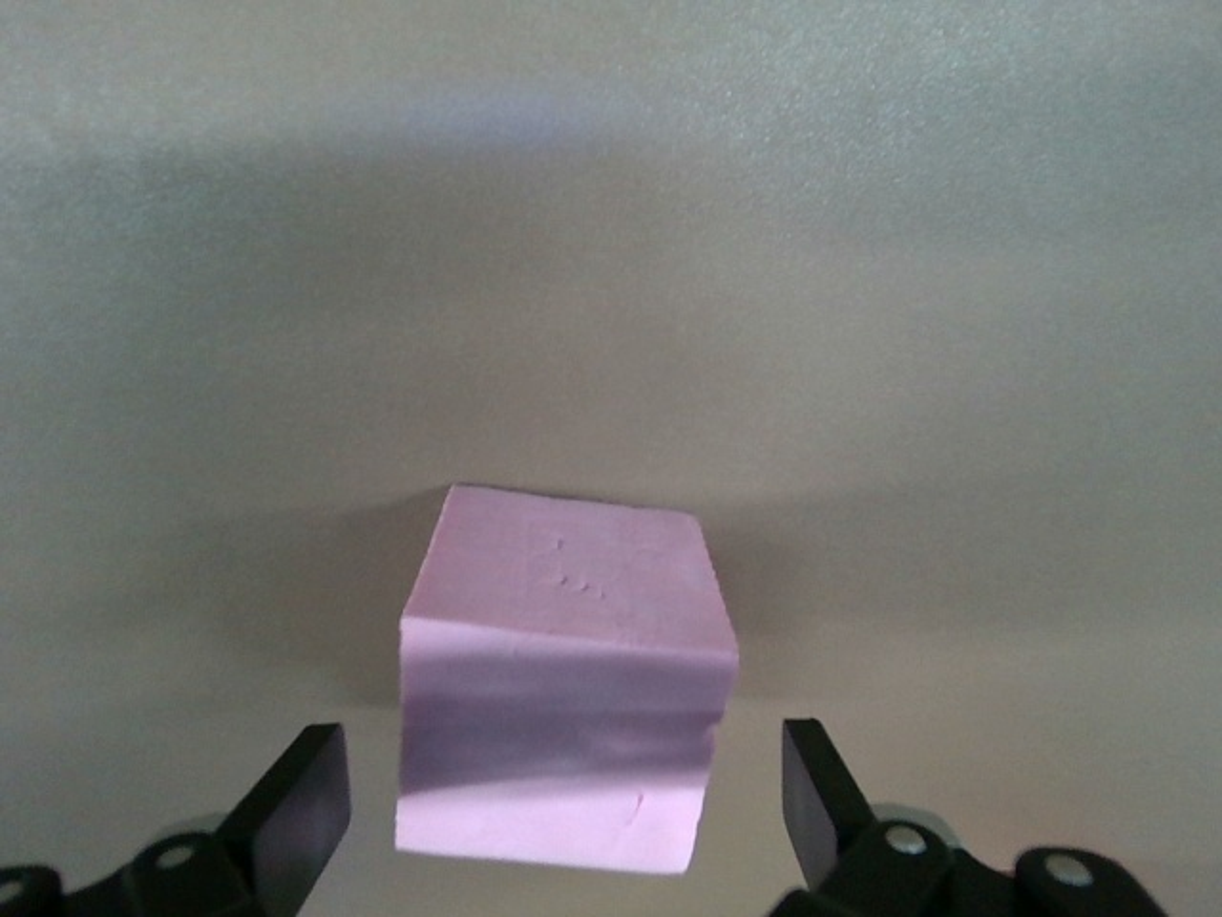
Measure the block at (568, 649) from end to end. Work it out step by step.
Real span ~ 8.0 cm
Opposite edges: (547, 863), (583, 502)
Apparent span = sqrt((583 - 547)**2 + (863 - 502)**2) = 363 px
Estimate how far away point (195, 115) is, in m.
0.15
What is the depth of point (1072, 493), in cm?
19.2
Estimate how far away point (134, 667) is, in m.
0.20
